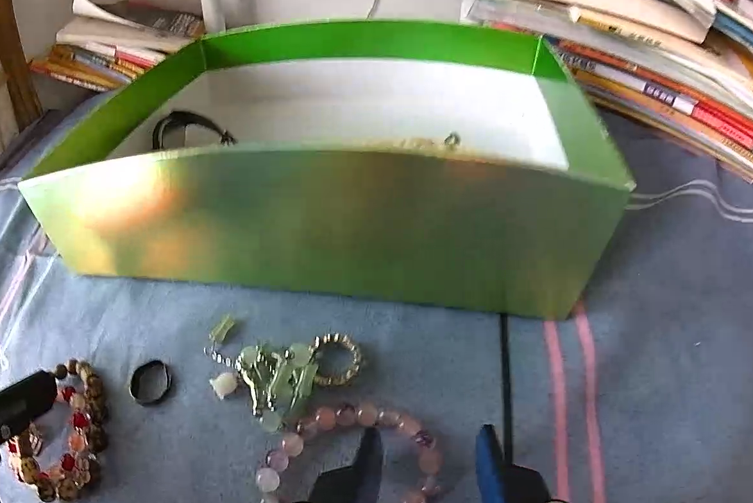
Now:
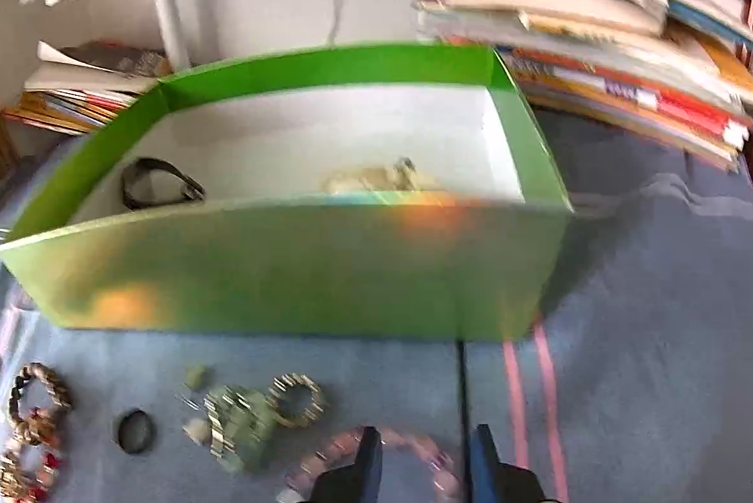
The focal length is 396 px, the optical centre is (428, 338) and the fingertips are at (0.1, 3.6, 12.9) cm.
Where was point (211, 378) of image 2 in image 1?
[240, 332]
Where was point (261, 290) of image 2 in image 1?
[298, 243]
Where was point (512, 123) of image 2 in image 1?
[560, 106]
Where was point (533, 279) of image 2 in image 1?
[581, 258]
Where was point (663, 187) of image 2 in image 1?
[697, 190]
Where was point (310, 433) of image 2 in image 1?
[348, 393]
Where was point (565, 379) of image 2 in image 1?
[606, 363]
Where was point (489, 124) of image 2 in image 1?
[532, 110]
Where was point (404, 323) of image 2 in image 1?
[445, 292]
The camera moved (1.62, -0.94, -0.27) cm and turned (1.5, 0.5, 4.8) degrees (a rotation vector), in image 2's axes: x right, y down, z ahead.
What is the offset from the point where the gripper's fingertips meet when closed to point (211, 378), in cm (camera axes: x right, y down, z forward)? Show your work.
In image 1: (240, 332)
Lens distortion: too large to triangulate
Depth ≈ 15.8 cm
Right of the camera ≈ -9.7 cm
Down from the camera ≈ 1.8 cm
From the fingertips = (right, down, depth) - fingertips = (-9.7, 1.8, 15.8) - (0.1, 3.6, 12.9) = (-9.8, -1.8, 2.9) cm
Between the fingers? no
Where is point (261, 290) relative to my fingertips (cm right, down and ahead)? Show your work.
In image 1: (298, 243)
Lens distortion: too large to triangulate
Depth ≈ 14.1 cm
Right of the camera ≈ -6.4 cm
Down from the camera ≈ -1.8 cm
From the fingertips = (right, down, depth) - fingertips = (-6.4, -1.8, 14.1) - (0.1, 3.6, 12.9) = (-6.5, -5.4, 1.2) cm
Between the fingers? no
